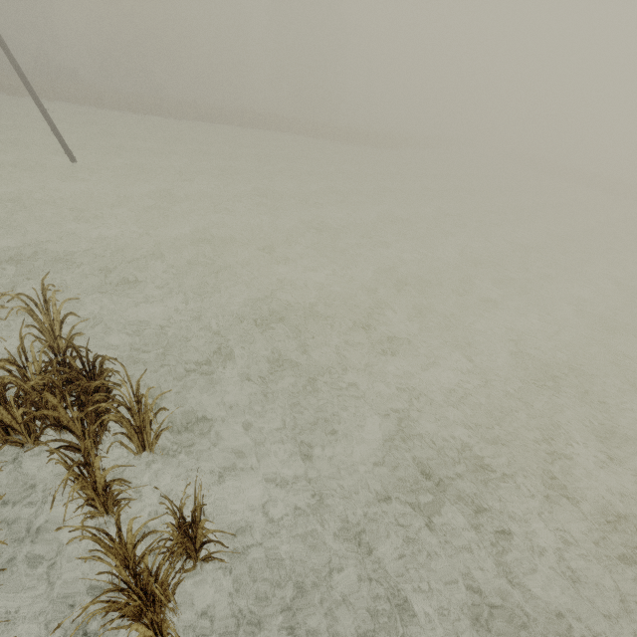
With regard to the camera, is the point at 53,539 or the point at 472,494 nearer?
the point at 53,539

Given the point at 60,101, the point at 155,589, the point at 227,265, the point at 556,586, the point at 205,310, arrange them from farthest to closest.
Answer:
the point at 60,101, the point at 227,265, the point at 205,310, the point at 556,586, the point at 155,589

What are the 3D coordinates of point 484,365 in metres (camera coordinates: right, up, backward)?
(4.51, -1.29, -8.66)

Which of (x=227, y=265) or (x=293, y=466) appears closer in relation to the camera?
(x=293, y=466)

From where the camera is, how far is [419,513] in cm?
511

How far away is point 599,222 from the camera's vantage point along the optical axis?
27.0m

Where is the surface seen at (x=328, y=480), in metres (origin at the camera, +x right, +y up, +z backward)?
(0.17, -2.69, -5.30)

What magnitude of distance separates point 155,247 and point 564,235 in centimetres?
2529

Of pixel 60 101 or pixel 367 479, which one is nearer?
pixel 367 479

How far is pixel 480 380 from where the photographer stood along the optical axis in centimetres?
812

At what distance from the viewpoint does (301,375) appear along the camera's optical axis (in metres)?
7.20

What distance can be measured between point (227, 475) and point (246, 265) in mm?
7575

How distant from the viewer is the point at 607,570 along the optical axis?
488 cm

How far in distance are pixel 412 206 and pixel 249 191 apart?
1114 centimetres

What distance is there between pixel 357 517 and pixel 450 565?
1.42 metres

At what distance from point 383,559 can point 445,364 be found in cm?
511

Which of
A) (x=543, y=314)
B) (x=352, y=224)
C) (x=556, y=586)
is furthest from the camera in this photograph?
(x=352, y=224)

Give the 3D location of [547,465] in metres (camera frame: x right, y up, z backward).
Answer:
(4.54, -2.91, -6.30)

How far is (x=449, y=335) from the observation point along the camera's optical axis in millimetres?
9617

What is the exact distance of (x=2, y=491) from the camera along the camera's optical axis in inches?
173

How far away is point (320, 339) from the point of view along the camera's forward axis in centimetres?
841
